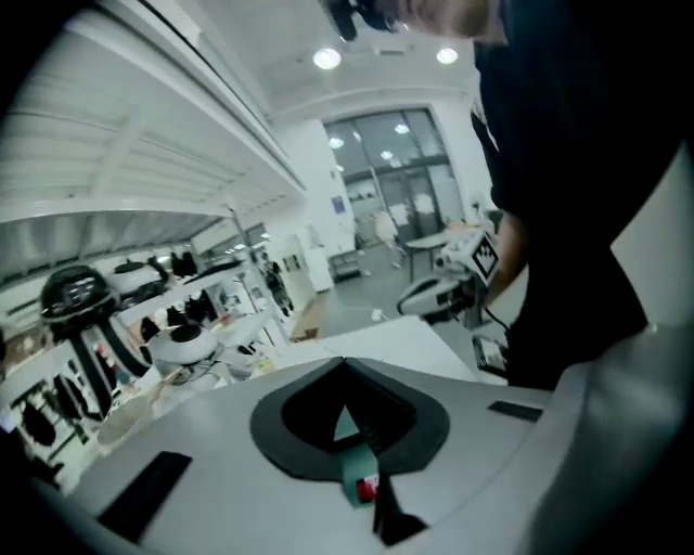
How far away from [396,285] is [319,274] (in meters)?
1.863

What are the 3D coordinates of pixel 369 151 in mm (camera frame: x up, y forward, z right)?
(3336, 3639, 617)

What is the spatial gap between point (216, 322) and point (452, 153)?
5738 millimetres

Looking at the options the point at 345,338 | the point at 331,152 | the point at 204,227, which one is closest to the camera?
the point at 345,338

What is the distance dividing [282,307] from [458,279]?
4020 mm

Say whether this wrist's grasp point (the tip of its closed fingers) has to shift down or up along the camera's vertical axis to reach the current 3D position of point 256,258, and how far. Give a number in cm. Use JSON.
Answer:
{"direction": "up", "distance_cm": 21.0}

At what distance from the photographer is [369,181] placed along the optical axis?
3827 millimetres

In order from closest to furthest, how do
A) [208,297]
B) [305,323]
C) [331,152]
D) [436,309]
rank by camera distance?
[436,309]
[208,297]
[305,323]
[331,152]

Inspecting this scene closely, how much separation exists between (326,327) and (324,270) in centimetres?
168.7

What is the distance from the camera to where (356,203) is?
3952mm

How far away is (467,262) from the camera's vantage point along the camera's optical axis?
0.731 feet

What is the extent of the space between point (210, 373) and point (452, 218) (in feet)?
17.347

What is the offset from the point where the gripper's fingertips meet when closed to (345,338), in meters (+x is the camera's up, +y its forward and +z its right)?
(-0.198, 0.542, -0.009)

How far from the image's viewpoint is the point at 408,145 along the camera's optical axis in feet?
11.759

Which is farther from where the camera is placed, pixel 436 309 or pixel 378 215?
pixel 378 215

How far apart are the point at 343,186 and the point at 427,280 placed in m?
4.213

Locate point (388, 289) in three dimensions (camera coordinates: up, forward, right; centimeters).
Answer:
(-24.0, 320.5, 86.2)

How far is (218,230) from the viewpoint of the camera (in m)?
3.783

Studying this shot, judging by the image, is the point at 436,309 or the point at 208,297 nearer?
the point at 436,309

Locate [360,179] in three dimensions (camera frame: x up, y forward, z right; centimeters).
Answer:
(253.4, 381.0, 38.1)

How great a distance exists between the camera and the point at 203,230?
1045 millimetres

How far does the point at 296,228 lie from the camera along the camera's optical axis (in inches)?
157.91

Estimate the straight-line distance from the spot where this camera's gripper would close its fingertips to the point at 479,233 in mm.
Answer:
273

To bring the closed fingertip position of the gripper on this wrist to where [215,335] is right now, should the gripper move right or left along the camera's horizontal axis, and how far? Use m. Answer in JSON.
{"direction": "left", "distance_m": 1.059}

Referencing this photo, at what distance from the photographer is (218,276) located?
79.3 cm

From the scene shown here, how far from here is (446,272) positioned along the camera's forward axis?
0.269 meters
